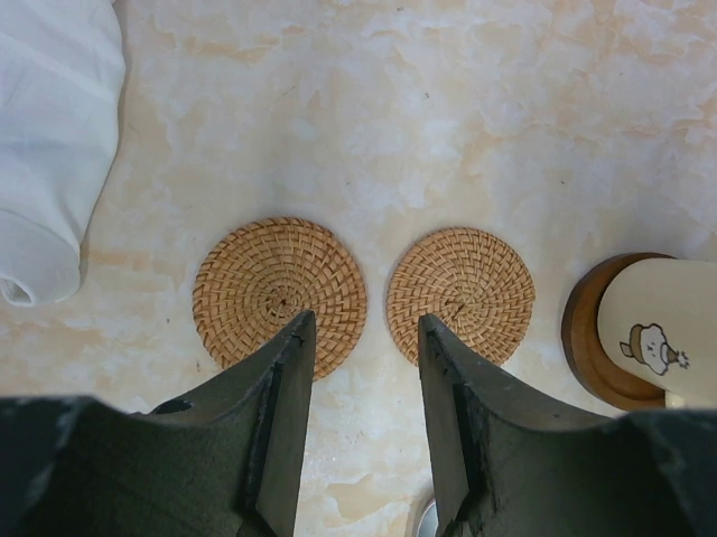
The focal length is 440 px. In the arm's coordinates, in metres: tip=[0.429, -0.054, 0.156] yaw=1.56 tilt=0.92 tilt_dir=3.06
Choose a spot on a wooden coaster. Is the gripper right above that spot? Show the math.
Wooden coaster: pixel (280, 267)
Going straight down, the gripper lands at: (350, 308)
Gap right in the picture ≈ -0.045 m
Gap up in the picture ≈ 0.026 m
Picture right, in the arm's axes = (cos(yaw), sin(yaw)) = (cos(1.56), sin(1.56)) = (0.011, 1.000)
Picture up, in the arm's axes = (-sin(yaw), cos(yaw)) = (-1.000, 0.011)
Move = gap right · picture right + gap up · picture up = -0.045 · (0.011, 1.000) + 0.026 · (-1.000, 0.011) = (-0.026, -0.045) m
New position = tip + move = (0.429, -0.054) + (-0.026, -0.045) = (0.403, -0.099) m
Length of the move = √((-0.026)² + (-0.045)²) = 0.052 m
Lined up (within 0.02 m)? 0.052 ≥ 0.02, so no
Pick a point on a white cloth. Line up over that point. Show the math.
White cloth: pixel (61, 45)
Going straight down, the gripper lands at: (350, 308)
Gap right in the picture ≈ -0.166 m
Gap up in the picture ≈ 0.151 m
Picture right, in the arm's axes = (cos(yaw), sin(yaw)) = (cos(1.56), sin(1.56)) = (0.011, 1.000)
Picture up, in the arm's axes = (-sin(yaw), cos(yaw)) = (-1.000, 0.011)
Move = gap right · picture right + gap up · picture up = -0.166 · (0.011, 1.000) + 0.151 · (-1.000, 0.011) = (-0.153, -0.164) m
New position = tip + move = (0.429, -0.054) + (-0.153, -0.164) = (0.276, -0.218) m
Length of the move = √((-0.153)² + (-0.164)²) = 0.224 m
Already lined up (within 0.02 m)? 0.224 ≥ 0.02, so no
